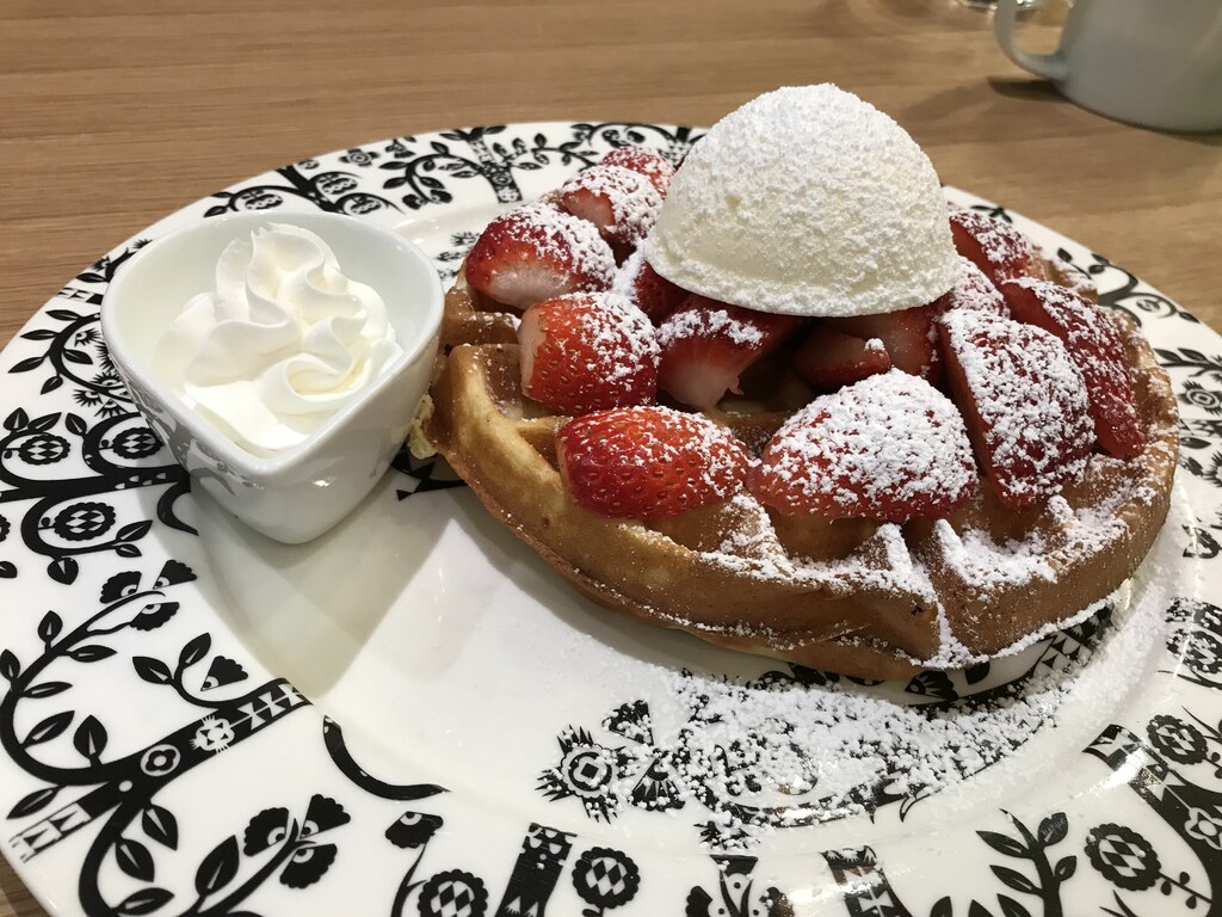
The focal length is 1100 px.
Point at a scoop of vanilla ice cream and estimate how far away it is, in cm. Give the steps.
Position in the image: (807, 211)
Opposite edges: (662, 204), (946, 219)
Span in the image = √((946 − 662)² + (219 − 204)²) = 284 px
Real span ≈ 6.3 cm
Distance from the camera = focal length × real span / span in the image = 1100 × 6.3 / 284 = 24.4 cm
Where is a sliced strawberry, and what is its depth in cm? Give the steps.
Position in the image: (869, 454)
Opposite edges: (752, 471), (967, 442)
Span in the image = √((967 − 752)² + (471 − 442)²) = 217 px
Real span ≈ 4.5 cm
Distance from the camera = focal length × real span / span in the image = 1100 × 4.5 / 217 = 22.8 cm
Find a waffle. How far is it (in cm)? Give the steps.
Position in the image: (802, 559)
Opposite edges: (429, 443), (1125, 577)
Span in the image = √((1125 − 429)² + (577 − 443)²) = 709 px
Real span ≈ 15.4 cm
Distance from the camera = focal length × real span / span in the image = 1100 × 15.4 / 709 = 23.9 cm
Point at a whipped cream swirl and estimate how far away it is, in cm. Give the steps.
Position in the image: (276, 342)
Opposite edges: (189, 405), (364, 285)
Span in the image = √((364 − 189)² + (405 − 285)²) = 212 px
Real span ≈ 4.6 cm
Distance from the camera = focal length × real span / span in the image = 1100 × 4.6 / 212 = 23.9 cm
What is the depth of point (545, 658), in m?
0.24
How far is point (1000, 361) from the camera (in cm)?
24.0
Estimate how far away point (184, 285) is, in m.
0.26
